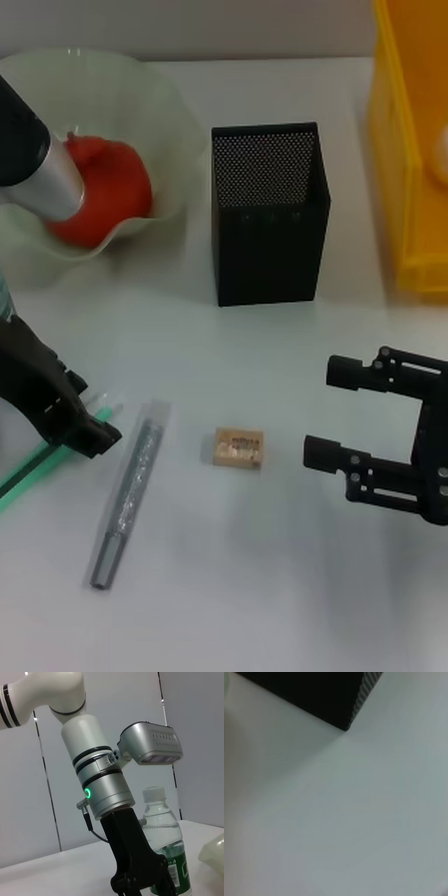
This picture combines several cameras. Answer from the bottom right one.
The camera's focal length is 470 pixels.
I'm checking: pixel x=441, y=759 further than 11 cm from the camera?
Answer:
Yep.
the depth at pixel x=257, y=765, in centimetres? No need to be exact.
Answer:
Around 23 cm.
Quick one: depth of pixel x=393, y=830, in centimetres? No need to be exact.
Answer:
Around 23 cm.
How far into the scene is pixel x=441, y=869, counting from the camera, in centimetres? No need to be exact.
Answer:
Around 22 cm.
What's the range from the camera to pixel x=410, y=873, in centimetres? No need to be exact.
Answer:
Around 22 cm.
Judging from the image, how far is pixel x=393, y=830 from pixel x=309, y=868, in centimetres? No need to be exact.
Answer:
Around 4 cm.
